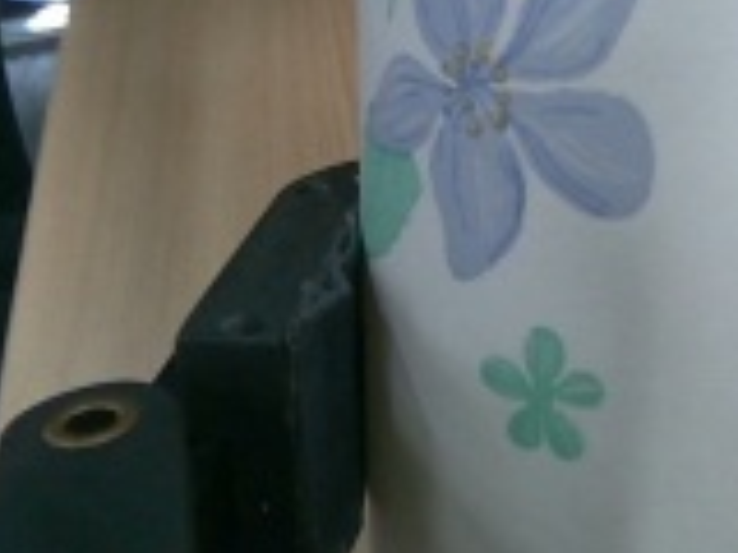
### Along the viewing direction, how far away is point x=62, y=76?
0.318 m

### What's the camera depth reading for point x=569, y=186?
0.066 m

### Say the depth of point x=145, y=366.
0.247 m

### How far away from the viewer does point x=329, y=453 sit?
0.076 m

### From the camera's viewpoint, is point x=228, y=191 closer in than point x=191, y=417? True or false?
false

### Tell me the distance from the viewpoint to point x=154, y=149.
0.289 m

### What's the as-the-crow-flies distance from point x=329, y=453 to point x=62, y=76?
0.268 m

